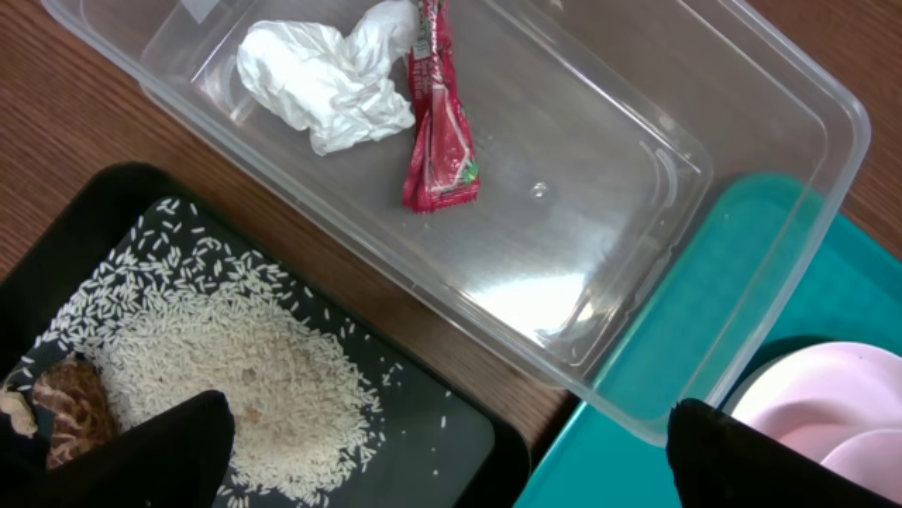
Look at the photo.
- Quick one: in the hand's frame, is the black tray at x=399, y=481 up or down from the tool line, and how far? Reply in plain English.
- You'd move 168 millimeters down.
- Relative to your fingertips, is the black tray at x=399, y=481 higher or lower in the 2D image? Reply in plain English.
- The black tray at x=399, y=481 is lower in the 2D image.
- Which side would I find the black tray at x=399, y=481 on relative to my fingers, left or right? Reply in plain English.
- Going by the photo, left.
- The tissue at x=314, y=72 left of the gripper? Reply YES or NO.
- YES
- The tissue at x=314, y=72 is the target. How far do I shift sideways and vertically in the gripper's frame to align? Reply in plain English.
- Move 66 millimeters left and 55 millimeters up.
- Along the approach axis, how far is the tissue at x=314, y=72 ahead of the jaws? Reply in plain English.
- Looks like 165 millimeters.
